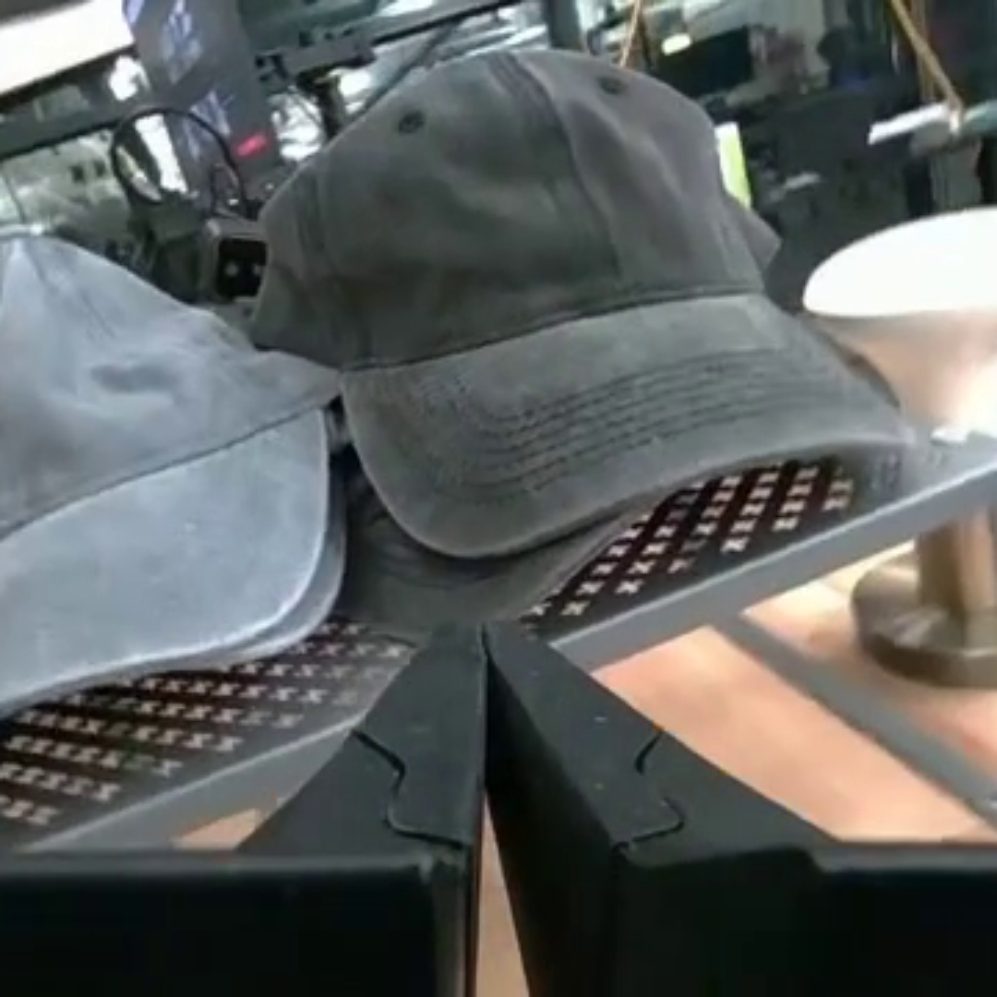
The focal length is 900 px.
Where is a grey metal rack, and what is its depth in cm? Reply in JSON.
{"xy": [156, 751], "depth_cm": 23.3}
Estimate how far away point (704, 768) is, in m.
0.07
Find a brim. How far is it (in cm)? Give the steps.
Position in the image: (527, 433)
Edge pixels: (372, 476), (844, 366)
Span in the image = √((844 − 372)² + (476 − 366)²) = 485 px
Physical span ≈ 13.8 cm
Depth = focal length × physical span / span in the image = 900 × 13.8 / 485 = 25.6 cm
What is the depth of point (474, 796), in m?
0.07
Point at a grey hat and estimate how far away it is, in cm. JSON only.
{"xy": [519, 250], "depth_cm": 26.4}
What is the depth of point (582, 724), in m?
0.08
